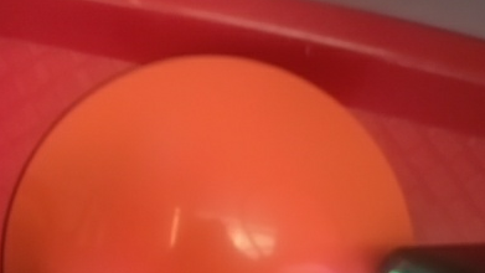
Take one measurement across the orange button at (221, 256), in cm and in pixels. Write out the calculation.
Actual size ~ 6.4 cm
Edge pixels: (4, 256), (378, 256)
Size in the image = 378 - 4 = 374 px
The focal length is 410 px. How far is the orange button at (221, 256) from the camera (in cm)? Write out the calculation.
Distance from the camera = focal length * actual size / size in the image = 410 * 6.4 / 374 = 7.0 cm
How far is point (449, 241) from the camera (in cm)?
10.3
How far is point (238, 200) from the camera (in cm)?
7.0
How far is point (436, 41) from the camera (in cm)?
9.9
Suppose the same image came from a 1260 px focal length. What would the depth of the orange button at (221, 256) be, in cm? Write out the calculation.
Distance from the camera = focal length * actual size / size in the image = 1260 * 6.4 / 374 = 21.6 cm
